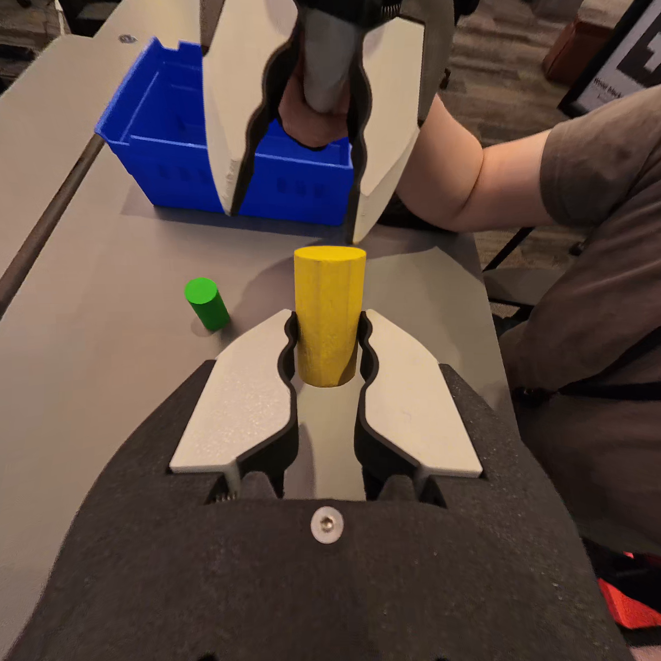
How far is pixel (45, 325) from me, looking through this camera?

~301 millimetres

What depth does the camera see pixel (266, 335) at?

~107 millimetres

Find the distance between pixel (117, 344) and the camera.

~302 millimetres

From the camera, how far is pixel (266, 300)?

~348 millimetres

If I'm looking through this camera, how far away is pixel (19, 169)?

~382 millimetres

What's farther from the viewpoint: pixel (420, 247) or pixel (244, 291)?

Pixel (420, 247)

